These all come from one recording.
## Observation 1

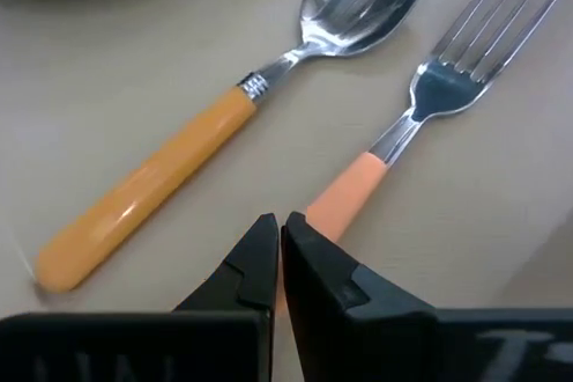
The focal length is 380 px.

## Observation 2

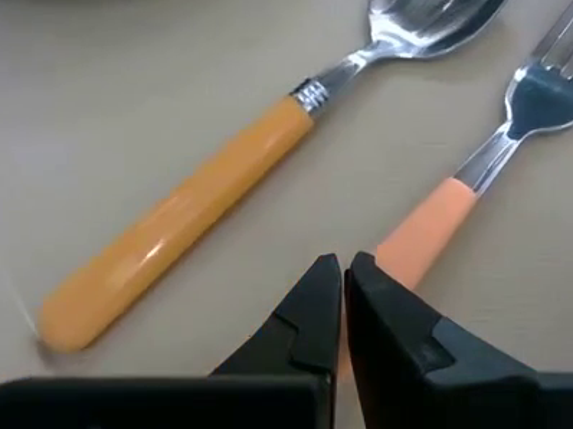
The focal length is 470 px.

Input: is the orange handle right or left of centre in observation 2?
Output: left
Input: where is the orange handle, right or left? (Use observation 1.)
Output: left
